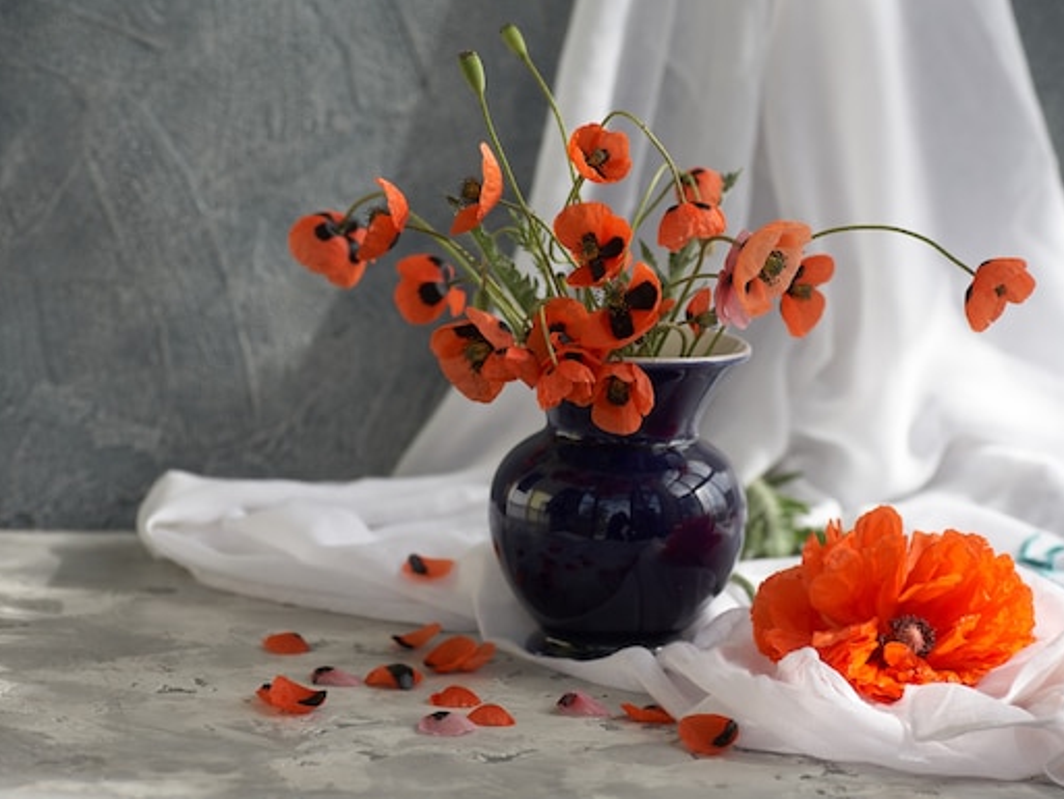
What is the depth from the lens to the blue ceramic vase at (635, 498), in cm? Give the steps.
Opposite edges: (641, 359), (641, 647)
True size across the view ≈ 21.9 cm
Size in pixels = 647 − 359 = 288 px
Focal length ≈ 1670 px
Depth = focal length × true size / size in pixels = 1670 × 21.9 / 288 = 127.0 cm
